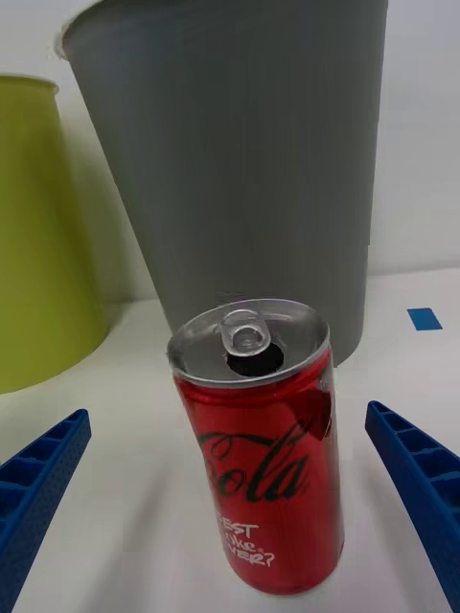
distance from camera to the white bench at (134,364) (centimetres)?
32.6 cm or so.
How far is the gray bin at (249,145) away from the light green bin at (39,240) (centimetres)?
Looks like 19.6 cm.
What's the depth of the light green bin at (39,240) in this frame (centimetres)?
It's about 29.7 cm away.
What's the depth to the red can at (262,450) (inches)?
Somewhere near 4.3 in.
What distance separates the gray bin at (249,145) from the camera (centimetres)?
18.8 cm, roughly.
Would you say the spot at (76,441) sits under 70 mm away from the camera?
No.
